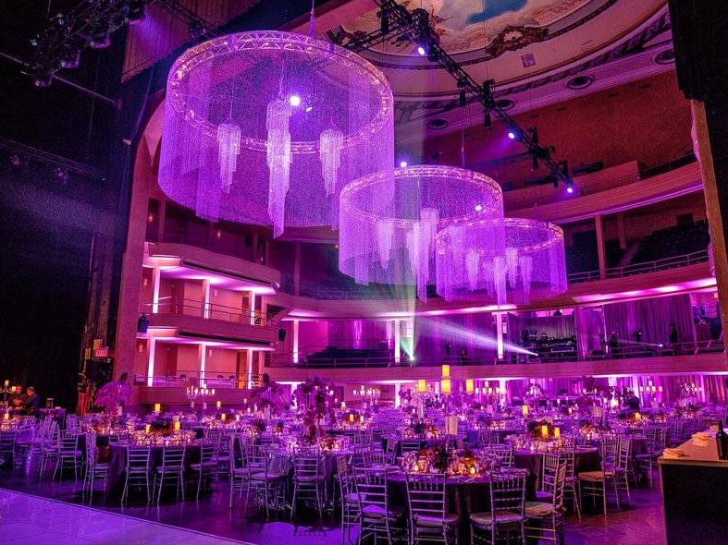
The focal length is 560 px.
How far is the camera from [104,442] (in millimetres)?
8194

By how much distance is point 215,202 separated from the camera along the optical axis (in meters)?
8.12

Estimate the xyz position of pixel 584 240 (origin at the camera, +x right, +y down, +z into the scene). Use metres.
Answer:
(9.26, -1.34, 23.38)

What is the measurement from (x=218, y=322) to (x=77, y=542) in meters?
14.2

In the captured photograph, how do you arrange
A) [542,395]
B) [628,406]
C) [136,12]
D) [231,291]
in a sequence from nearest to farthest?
[136,12] → [628,406] → [542,395] → [231,291]

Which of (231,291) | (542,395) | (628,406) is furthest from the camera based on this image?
(231,291)

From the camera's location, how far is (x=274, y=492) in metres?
6.57

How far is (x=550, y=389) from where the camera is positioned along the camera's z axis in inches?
855

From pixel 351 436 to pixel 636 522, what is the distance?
16.4ft

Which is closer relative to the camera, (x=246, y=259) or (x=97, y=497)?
(x=97, y=497)

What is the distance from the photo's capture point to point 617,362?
18104 millimetres

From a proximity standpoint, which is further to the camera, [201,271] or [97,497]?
[201,271]

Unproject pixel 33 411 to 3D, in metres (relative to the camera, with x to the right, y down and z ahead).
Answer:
(-7.17, 3.02, 12.21)

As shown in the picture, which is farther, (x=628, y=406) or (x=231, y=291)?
(x=231, y=291)

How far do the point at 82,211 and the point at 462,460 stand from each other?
1436cm

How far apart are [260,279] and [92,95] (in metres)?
8.46

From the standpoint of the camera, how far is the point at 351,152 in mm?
7925

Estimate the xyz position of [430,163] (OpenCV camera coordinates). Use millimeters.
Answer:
(2832, -4656, 23698)

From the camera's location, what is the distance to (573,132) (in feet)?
77.2

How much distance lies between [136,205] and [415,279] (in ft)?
27.7

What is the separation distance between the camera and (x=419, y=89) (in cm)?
2100

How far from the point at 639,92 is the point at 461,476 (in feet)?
72.4

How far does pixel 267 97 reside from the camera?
7.70 m
